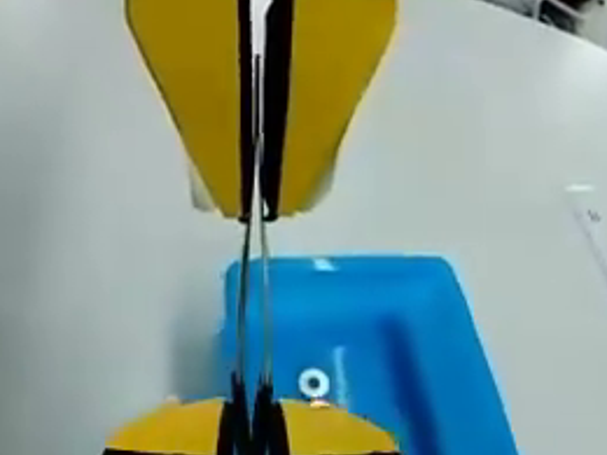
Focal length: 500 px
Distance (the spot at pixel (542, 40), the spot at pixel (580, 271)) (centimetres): 52.0
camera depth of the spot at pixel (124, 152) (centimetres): 31.0
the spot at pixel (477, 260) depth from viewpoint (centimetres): 34.5
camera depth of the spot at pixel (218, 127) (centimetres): 8.8
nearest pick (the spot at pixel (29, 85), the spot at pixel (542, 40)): spot at pixel (29, 85)
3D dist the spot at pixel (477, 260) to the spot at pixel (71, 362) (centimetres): 27.4
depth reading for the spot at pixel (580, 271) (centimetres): 37.3
